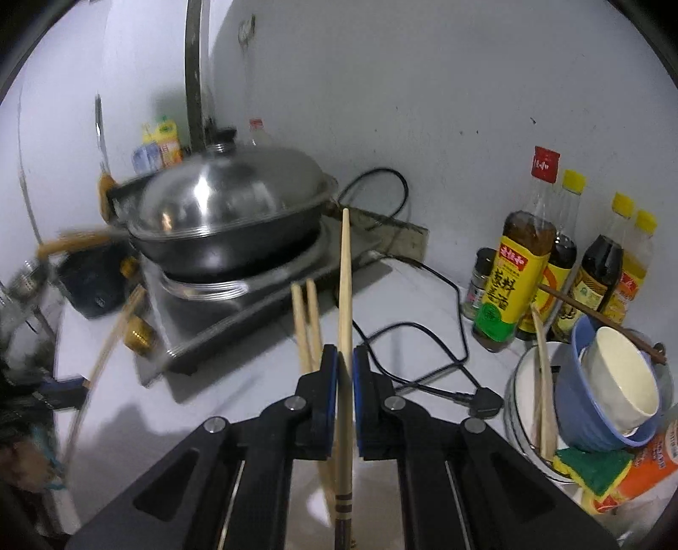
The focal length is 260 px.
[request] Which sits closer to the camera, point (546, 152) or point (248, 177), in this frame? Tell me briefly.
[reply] Point (546, 152) is closest.
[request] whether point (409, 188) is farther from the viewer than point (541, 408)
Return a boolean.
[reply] True
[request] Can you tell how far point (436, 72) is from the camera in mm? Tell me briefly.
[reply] 286 millimetres or so.
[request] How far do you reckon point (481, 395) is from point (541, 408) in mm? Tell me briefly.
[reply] 71 millimetres or so.
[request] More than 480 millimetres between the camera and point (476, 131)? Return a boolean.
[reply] False
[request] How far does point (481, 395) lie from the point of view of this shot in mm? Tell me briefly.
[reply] The depth is 224 millimetres.
